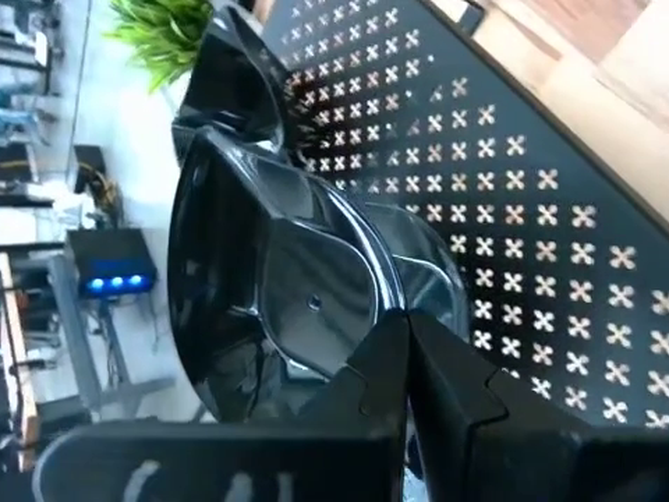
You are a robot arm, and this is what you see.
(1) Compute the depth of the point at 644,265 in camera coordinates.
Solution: about 11.6 centimeters
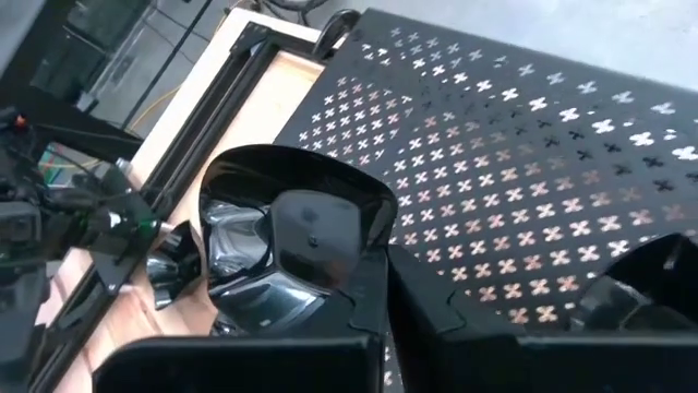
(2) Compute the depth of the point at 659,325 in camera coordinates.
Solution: about 11.3 centimeters
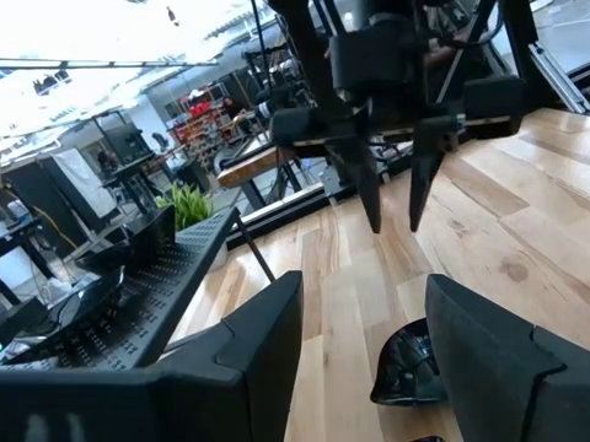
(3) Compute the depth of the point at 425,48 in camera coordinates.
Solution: about 25.9 centimeters
